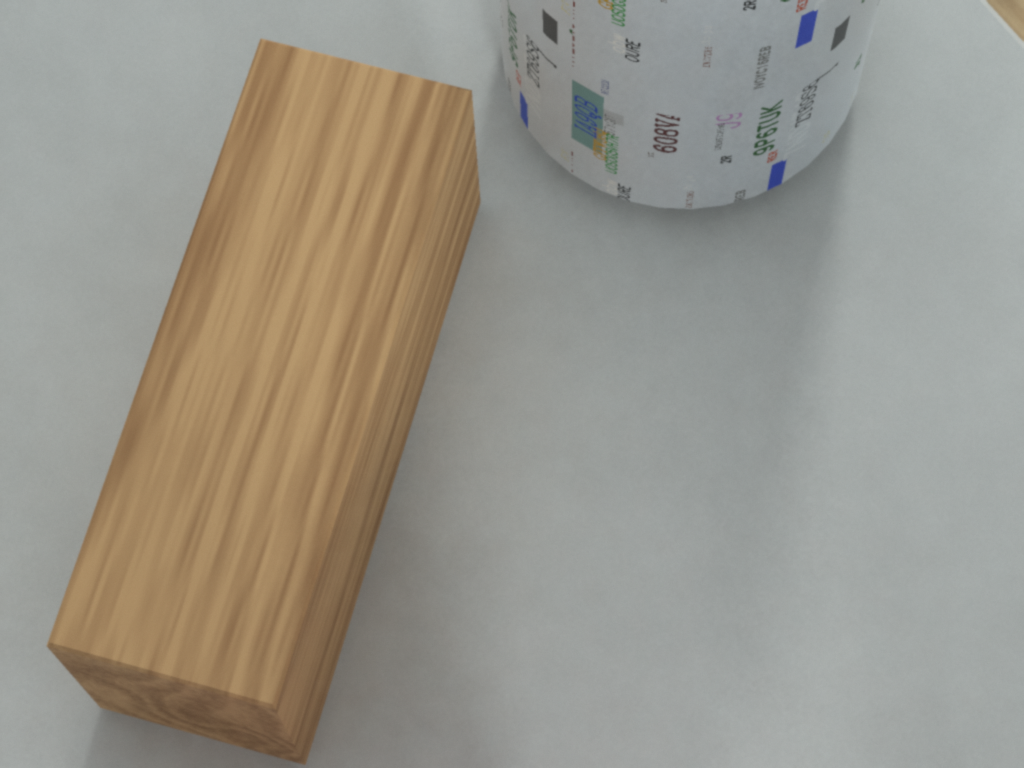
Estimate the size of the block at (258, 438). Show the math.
Actual size ~ 13.2 cm
Endpoints: (169, 726), (374, 67)
Apparent size = sqrt((374 - 169)**2 + (726 - 67)**2) = 690 px
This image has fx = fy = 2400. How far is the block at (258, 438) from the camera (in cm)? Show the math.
Depth = focal length * actual size / apparent size = 2400 * 13.2 / 690 = 45.9 cm
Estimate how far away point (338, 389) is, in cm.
43.4
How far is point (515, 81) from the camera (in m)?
0.492
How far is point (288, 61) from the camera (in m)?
0.456
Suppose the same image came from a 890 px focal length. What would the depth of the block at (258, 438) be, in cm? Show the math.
Depth = focal length * actual size / apparent size = 890 * 13.2 / 690 = 17.0 cm
